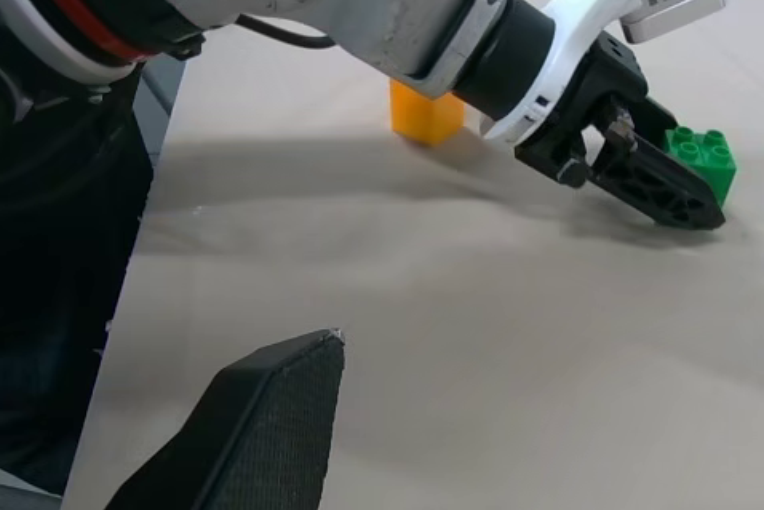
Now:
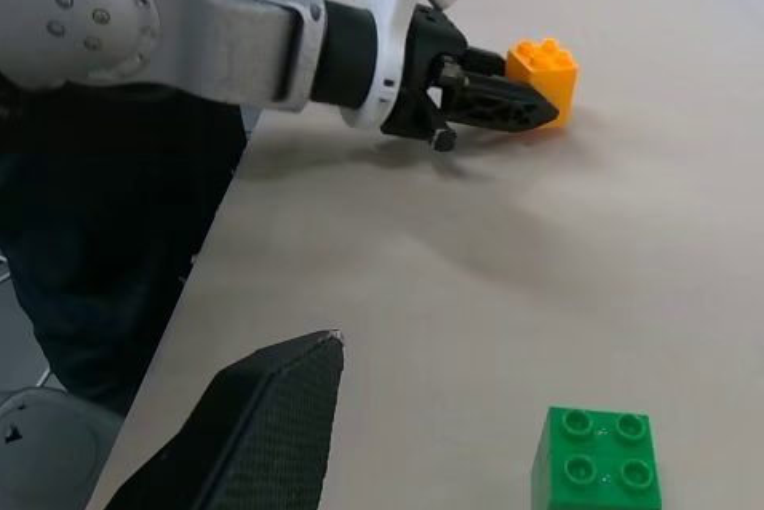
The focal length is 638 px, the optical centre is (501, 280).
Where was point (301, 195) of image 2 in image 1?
[224, 233]
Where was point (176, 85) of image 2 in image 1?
moved
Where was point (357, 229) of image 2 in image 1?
[291, 263]
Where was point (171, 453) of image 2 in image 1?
on the gripper
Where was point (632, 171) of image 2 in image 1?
hidden
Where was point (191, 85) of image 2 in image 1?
moved
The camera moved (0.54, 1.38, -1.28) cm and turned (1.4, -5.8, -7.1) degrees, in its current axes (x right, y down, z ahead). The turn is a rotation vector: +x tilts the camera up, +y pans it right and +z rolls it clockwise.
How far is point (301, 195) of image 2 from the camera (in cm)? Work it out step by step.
Same point in image 1: (224, 233)
Lens distortion: small
With the camera's turn undone = (224, 233) rotated by (-1.4, 5.8, 7.1) degrees = (305, 221)
Shift in y = 221 - 195 = 26 px
Pixels from centre = 221 - 280 = -59 px
Depth = (focal length * move down - pixels from centre * move ahead) / shift = (638 * 1.38 - (-59) * (-1.28)) / 26 = (880.44 - 75.52) / 26 = 804.92 / 26 = 31.0 cm
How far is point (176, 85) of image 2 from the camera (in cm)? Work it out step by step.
Same point in image 1: it moved, so can't triangulate
Depth by eye ~ 25.5 cm
